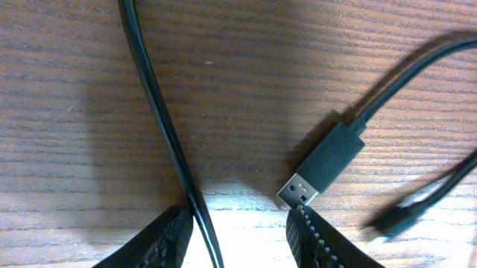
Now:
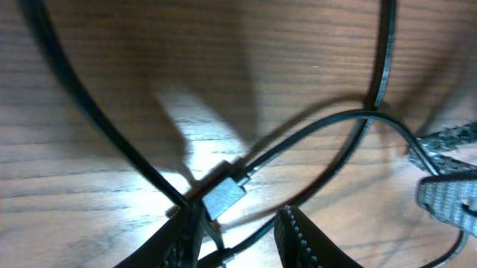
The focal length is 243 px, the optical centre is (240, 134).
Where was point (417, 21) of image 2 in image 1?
[422, 112]
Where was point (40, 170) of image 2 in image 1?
[19, 256]
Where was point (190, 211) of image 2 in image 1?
on the gripper
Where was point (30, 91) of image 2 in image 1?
[25, 177]
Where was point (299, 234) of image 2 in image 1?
on the gripper
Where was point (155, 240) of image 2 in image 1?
on the gripper
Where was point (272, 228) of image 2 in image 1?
on the gripper
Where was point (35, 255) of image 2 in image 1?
out of view
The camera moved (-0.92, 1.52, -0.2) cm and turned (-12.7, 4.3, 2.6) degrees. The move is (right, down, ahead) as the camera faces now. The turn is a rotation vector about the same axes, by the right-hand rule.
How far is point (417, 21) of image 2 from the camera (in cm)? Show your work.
In image 1: (422, 112)
Lens distortion: small
Corrected for the turn = (422, 112) rotated by (12.7, -4.3, -2.6) degrees = (400, 50)
Parallax in y = 50 - 21 = 29 px
Pixels from centre = 50 - 134 = -84 px
Depth = (focal length · move down - pixels from centre · move ahead) / parallax = (243 · 1.52 - (-84) · (-0.2)) / 29 = (369.36 - 16.8) / 29 = 352.56 / 29 = 12.2 cm
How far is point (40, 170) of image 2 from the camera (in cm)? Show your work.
In image 1: (19, 256)
Lens distortion: small
Corrected for the turn = (19, 256) rotated by (12.7, -4.3, -2.6) degrees = (10, 210)
Parallax in y = 210 - 170 = 40 px
Pixels from centre = 210 - 134 = 76 px
Depth = (focal length · move down - pixels from centre · move ahead) / parallax = (243 · 1.52 - 76 · (-0.2)) / 40 = (369.36 - (-15.2)) / 40 = 384.56 / 40 = 9.6 cm
